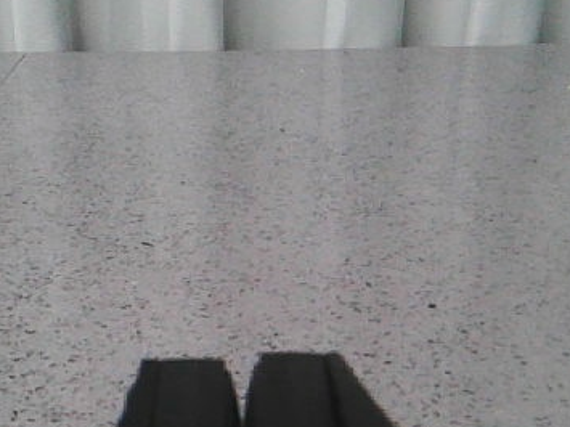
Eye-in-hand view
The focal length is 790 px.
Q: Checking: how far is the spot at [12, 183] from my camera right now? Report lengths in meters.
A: The camera is 0.411 meters from the spot at [12, 183].
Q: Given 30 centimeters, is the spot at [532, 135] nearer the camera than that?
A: No.
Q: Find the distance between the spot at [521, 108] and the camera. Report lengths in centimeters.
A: Around 54.9 centimeters.
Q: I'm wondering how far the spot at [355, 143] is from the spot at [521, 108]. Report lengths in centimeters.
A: roughly 13.8 centimeters
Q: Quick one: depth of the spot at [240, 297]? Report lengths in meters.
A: The spot at [240, 297] sits about 0.317 meters away.
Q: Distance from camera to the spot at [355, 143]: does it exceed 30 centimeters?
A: Yes.
